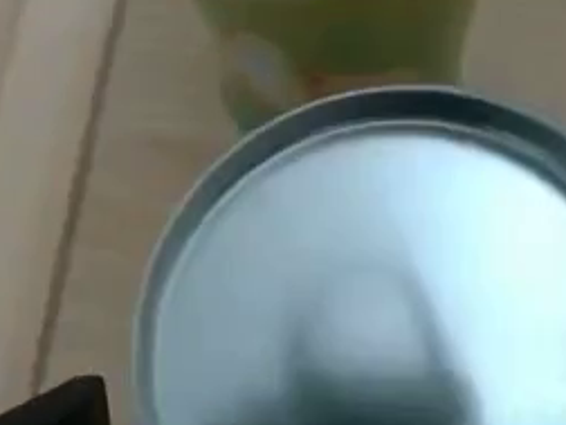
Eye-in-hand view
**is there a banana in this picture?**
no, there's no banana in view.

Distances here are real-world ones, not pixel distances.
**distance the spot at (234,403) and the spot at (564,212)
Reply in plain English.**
Approximately 0.047 m.

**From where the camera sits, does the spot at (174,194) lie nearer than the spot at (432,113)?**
No.

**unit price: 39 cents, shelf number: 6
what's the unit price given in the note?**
39 cents

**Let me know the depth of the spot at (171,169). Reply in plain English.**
Roughly 0.196 m from the viewpoint.

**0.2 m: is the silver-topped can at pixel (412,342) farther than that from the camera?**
No.

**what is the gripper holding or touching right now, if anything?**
nothing that can be seen

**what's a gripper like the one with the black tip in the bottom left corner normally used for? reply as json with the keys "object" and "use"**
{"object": "gripper", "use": "grasping and moving things"}

